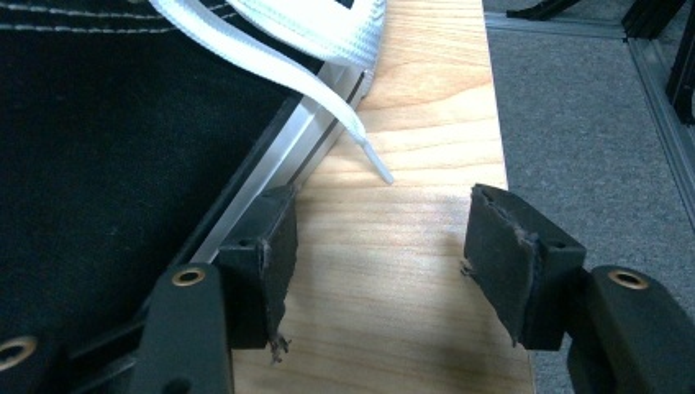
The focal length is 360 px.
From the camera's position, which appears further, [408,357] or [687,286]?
[687,286]

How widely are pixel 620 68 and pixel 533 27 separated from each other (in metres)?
0.278

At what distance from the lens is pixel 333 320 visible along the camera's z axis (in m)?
0.099

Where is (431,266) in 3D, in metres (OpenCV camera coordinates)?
(0.025, 0.021, 0.106)

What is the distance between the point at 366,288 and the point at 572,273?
0.176 feet

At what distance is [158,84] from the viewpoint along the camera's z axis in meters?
0.073

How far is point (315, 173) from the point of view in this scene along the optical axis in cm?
12.4

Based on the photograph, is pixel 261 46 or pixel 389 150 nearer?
pixel 261 46

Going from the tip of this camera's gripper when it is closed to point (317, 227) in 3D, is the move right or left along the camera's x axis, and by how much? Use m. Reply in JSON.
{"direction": "left", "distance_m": 0.018}

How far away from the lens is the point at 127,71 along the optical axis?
0.069m

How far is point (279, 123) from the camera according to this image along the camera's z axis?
0.312 feet

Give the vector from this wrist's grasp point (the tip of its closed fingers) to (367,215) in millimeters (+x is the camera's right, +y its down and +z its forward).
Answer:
(-2, 0, 3)

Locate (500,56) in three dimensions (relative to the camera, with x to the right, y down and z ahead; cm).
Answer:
(45.8, -41.6, 105.4)

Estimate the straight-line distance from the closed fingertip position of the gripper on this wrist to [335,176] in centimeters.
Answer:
2.2

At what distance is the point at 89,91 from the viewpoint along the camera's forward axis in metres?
0.063

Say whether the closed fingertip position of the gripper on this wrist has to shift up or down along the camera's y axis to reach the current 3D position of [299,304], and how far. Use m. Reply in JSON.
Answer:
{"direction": "down", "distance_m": 0.024}

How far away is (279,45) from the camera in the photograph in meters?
0.093

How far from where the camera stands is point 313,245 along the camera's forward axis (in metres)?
0.110

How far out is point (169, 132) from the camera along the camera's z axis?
74 mm

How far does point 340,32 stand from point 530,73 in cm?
110.3

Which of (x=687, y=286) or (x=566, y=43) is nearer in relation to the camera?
(x=687, y=286)

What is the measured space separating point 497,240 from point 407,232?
0.037m

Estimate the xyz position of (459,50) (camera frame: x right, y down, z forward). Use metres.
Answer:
(0.050, -0.064, 0.156)

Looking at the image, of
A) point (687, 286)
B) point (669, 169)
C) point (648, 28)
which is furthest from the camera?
point (648, 28)

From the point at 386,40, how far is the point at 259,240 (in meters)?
0.128

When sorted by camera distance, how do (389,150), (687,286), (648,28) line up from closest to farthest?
(389,150) < (687,286) < (648,28)

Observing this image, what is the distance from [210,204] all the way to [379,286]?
0.052m
